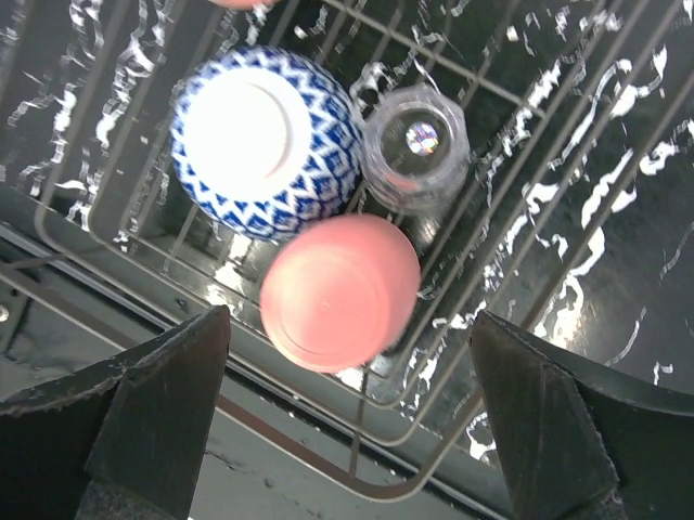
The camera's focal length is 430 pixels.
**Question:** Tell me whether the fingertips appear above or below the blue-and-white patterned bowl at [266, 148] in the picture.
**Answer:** below

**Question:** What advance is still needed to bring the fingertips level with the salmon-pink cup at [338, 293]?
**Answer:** 1.4cm

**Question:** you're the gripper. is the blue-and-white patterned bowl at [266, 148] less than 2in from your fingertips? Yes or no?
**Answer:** no

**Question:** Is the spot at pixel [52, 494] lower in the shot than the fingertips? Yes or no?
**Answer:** yes

